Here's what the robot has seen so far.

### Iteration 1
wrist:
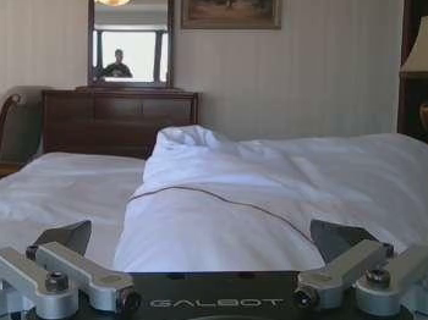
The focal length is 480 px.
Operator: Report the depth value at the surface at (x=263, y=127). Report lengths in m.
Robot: 3.89
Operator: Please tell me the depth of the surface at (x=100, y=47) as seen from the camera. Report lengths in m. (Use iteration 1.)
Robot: 3.78

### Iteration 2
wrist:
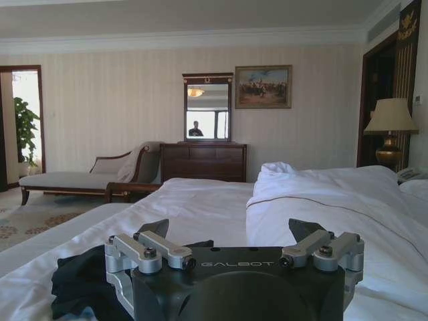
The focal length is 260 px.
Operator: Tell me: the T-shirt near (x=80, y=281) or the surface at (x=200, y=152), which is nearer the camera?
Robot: T-shirt near (x=80, y=281)

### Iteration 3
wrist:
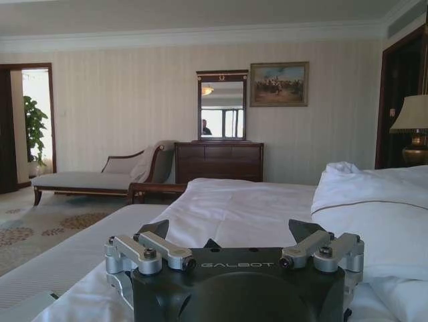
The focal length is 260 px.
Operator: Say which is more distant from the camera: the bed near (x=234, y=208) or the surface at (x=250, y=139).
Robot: surface at (x=250, y=139)
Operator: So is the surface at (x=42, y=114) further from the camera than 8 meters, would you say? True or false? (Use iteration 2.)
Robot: false

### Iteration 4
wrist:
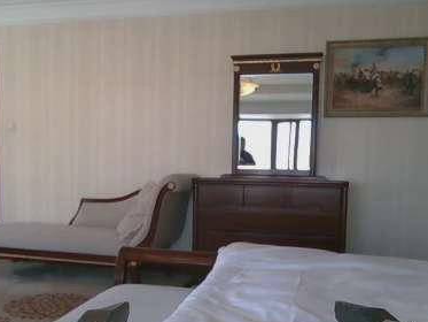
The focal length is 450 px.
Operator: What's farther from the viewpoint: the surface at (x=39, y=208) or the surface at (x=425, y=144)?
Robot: surface at (x=39, y=208)
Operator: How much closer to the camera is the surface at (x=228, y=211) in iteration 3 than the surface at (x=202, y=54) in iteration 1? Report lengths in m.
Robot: 2.70
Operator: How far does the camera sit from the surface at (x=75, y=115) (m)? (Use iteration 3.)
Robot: 4.07
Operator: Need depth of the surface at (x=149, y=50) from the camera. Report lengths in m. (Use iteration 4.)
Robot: 4.04
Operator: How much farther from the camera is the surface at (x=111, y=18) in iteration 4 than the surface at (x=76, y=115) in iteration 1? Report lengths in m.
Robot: 0.69
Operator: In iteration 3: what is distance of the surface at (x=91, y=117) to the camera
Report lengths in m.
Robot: 4.04
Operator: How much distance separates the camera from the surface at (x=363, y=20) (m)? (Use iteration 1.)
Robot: 3.74
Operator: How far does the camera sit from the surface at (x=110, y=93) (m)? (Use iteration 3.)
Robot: 3.96
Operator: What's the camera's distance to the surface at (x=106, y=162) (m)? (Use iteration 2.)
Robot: 4.01
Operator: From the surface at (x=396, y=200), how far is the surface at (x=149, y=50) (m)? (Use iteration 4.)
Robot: 2.42
